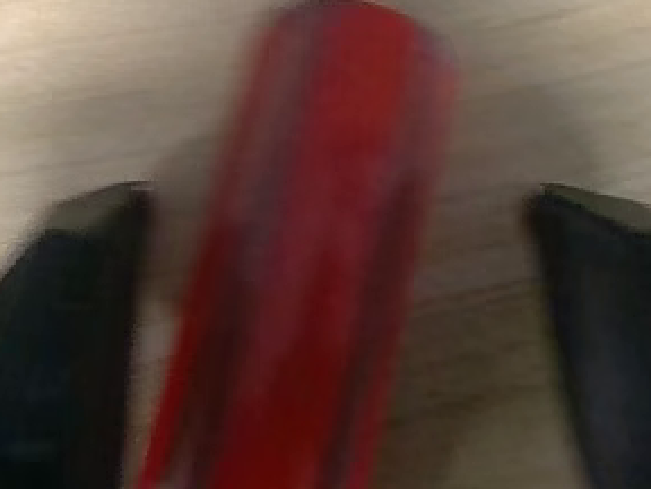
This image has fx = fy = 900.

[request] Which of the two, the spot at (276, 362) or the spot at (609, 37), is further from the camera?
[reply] spot at (609, 37)
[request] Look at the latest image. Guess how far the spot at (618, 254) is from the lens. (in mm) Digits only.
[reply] 91
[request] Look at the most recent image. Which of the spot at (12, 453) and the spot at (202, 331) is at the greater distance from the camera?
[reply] spot at (202, 331)
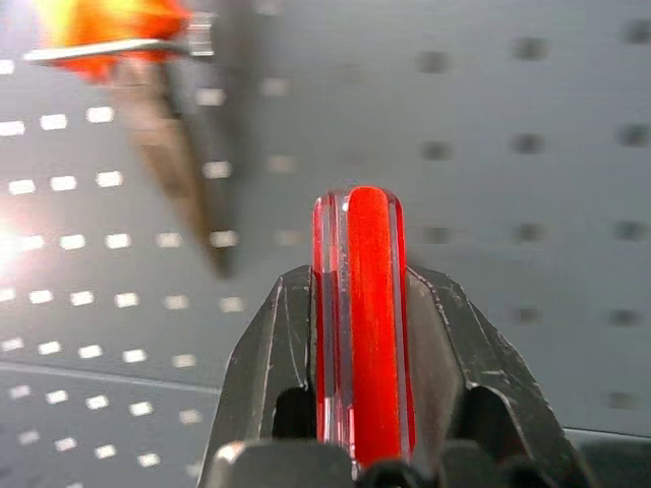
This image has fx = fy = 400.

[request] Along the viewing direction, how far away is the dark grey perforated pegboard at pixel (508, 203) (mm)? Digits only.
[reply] 117
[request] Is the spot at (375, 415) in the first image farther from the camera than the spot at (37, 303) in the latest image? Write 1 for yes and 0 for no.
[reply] 0
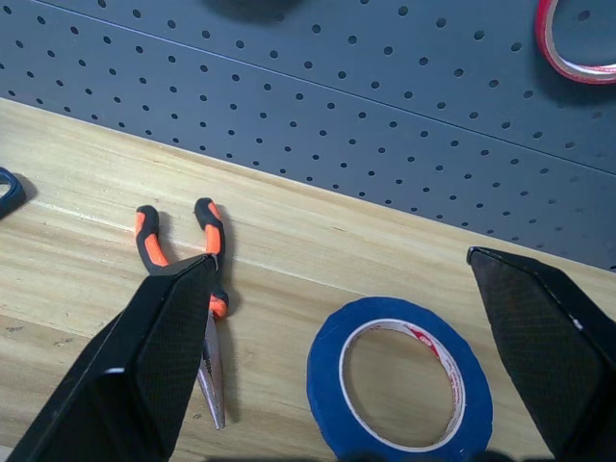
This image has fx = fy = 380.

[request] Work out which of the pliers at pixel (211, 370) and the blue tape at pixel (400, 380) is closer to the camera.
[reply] pliers
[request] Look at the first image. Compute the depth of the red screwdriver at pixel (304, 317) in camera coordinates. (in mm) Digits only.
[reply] 92
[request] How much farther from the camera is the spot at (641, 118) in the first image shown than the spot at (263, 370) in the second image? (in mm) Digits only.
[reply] 55
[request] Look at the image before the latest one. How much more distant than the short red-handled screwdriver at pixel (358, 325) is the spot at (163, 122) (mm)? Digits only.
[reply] 42
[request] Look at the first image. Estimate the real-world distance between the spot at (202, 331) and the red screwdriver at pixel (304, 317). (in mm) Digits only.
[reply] 12
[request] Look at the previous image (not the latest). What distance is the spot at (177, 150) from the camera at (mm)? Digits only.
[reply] 133
